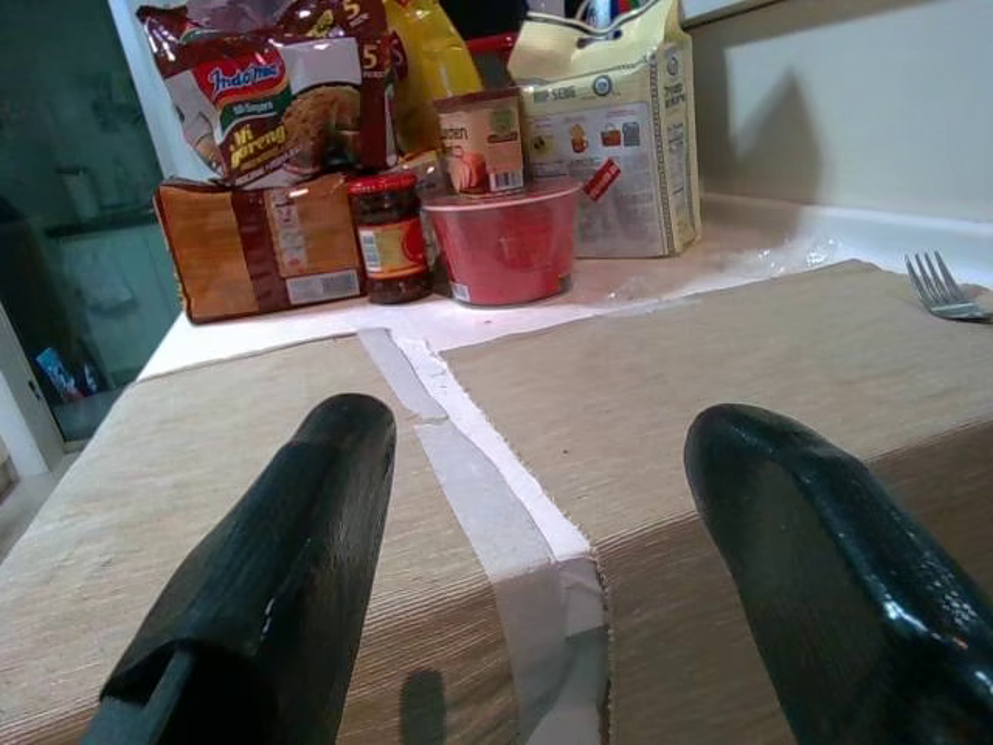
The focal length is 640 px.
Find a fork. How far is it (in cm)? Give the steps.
Pixel: (936, 286)
Endpoints: (925, 307), (955, 281)
Span in pixels = sqrt((955 - 925)^2 + (307 - 281)^2) = 40 px
True span ≈ 2.3 cm
Distance from the camera = focal length * true span / span in pixels = 640 * 2.3 / 40 = 36.8 cm
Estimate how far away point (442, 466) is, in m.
0.290
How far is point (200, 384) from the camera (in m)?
0.433
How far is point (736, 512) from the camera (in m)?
0.091
